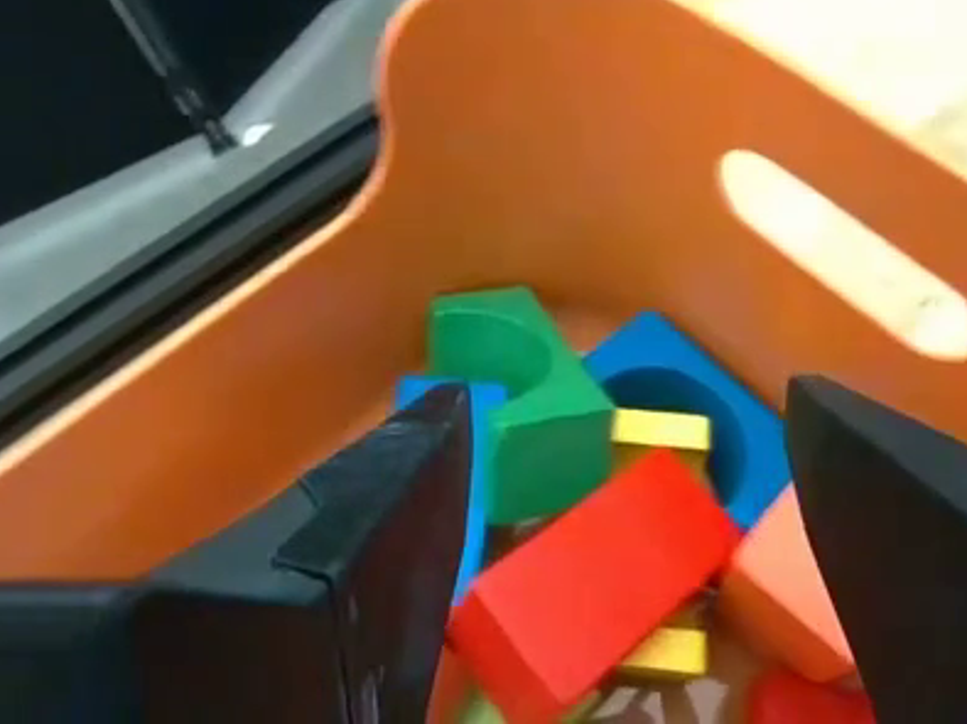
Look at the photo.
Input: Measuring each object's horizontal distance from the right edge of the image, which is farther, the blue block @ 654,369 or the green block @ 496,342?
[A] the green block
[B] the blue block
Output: A
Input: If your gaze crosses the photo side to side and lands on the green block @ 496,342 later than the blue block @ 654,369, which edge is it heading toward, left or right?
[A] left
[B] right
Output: A
